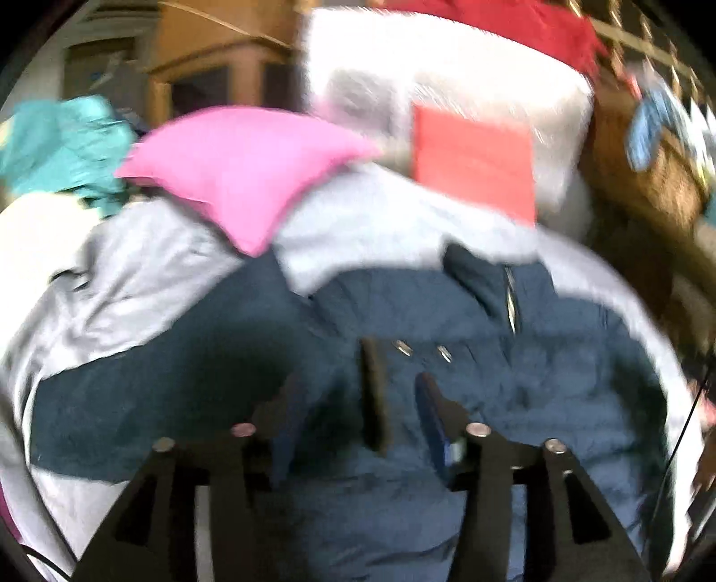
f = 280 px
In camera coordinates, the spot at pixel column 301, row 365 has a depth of 7.1 in.
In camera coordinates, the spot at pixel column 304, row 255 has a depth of 14.9 in.
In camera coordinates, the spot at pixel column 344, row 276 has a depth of 12.4 in.
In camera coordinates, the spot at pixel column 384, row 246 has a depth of 16.7 in.
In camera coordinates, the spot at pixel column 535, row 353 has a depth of 10.1 in.
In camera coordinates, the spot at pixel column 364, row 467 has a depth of 6.6 in.
